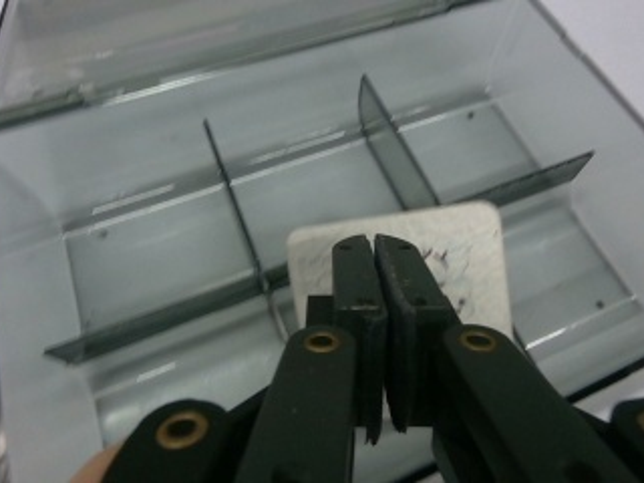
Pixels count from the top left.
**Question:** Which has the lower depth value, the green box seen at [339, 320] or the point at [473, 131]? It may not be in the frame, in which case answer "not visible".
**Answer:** not visible

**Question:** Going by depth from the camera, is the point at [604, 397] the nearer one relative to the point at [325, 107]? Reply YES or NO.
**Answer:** YES

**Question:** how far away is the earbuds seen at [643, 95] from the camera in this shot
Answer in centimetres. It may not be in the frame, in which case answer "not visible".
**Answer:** not visible

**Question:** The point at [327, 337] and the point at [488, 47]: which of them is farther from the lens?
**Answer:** the point at [488, 47]

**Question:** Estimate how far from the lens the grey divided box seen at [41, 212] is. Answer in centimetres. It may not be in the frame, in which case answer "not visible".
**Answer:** ~14.5 centimeters

